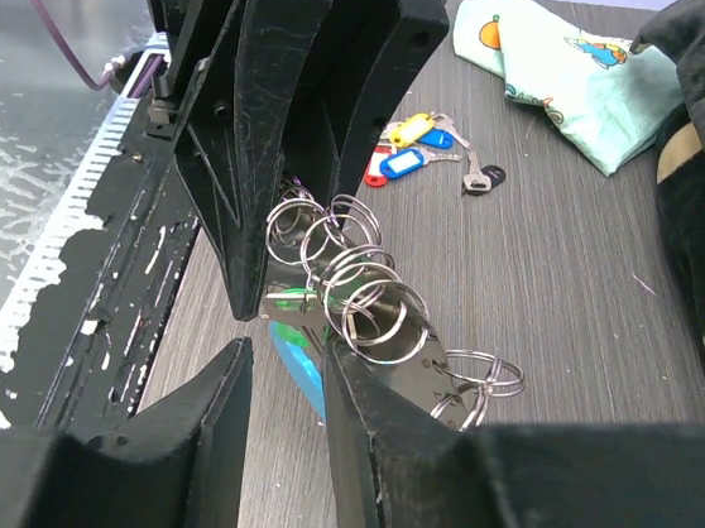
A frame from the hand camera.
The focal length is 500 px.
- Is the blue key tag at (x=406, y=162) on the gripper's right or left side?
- The answer is right.
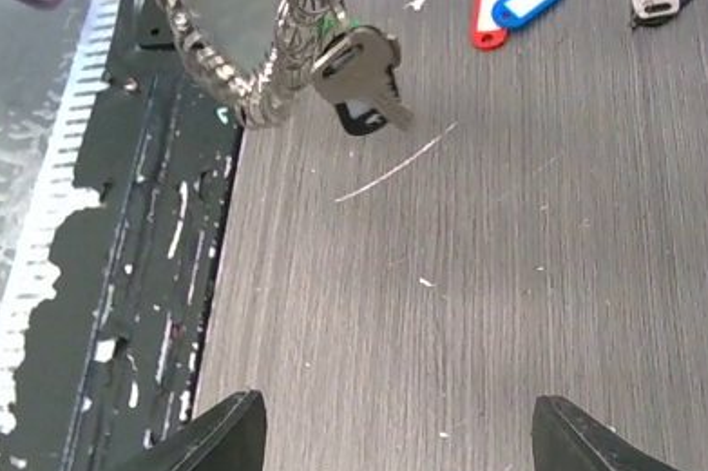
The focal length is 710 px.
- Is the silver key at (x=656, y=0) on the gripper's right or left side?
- The answer is right.
